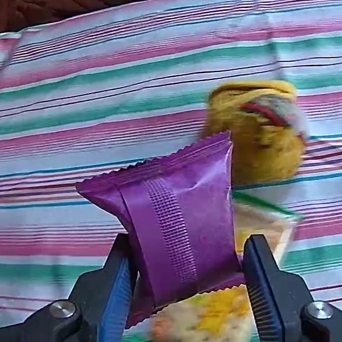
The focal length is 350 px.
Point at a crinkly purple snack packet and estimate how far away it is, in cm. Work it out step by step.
Position in the image: (175, 214)
Edges: (151, 159), (199, 293)
Apparent size = √((199 - 151)² + (293 - 159)²) = 142 px
Actual size ≈ 4.8 cm
Depth = focal length · actual size / apparent size = 350 · 4.8 / 142 = 11.8 cm
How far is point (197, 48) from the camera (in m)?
0.30
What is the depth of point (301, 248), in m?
0.19
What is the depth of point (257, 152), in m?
0.19
